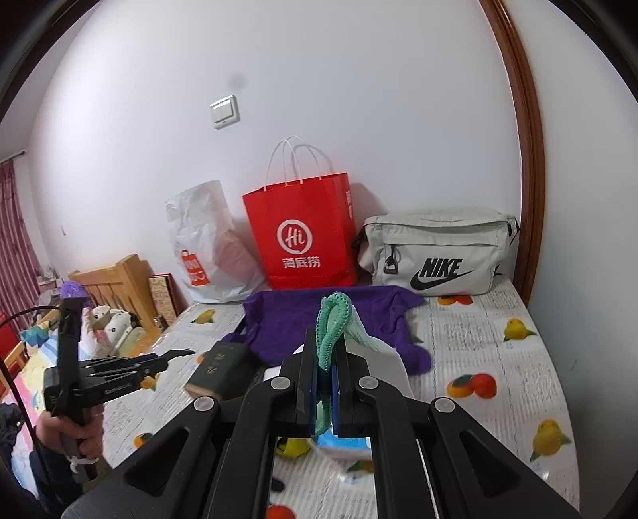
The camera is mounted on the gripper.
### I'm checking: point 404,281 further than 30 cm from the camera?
Yes

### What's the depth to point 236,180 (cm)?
Looks like 65 cm.

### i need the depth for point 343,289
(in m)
Close to 0.55 m.

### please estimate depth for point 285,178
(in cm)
It's about 62 cm away.

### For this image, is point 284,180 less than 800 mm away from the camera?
Yes

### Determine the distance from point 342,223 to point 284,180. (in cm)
They're about 23 cm apart.

